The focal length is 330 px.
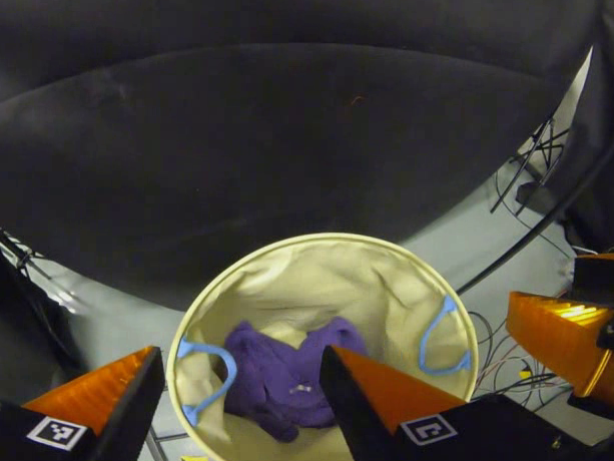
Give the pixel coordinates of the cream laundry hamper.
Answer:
(301, 273)

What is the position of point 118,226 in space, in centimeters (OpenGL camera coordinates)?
(-29.2, 0.4, -43.8)

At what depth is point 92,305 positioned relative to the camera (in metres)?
0.670

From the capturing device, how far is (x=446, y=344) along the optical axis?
1.172ft

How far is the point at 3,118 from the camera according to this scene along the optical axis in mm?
234

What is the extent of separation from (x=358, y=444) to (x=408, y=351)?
0.372m

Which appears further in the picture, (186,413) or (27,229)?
(27,229)

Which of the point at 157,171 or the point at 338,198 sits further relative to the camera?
the point at 338,198

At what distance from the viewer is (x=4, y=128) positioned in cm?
24.5

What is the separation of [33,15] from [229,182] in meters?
0.377

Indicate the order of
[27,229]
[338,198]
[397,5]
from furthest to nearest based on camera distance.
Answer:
[338,198]
[27,229]
[397,5]

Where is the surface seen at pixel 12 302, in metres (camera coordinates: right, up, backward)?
(-0.518, -0.162, -0.382)

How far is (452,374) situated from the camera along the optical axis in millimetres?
323

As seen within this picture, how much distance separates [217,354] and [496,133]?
0.629m

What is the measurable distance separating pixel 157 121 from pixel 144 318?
56.2 centimetres

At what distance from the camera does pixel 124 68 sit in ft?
0.878

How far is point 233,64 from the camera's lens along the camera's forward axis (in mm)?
313

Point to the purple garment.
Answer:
(286, 376)

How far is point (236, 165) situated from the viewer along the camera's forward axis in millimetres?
438
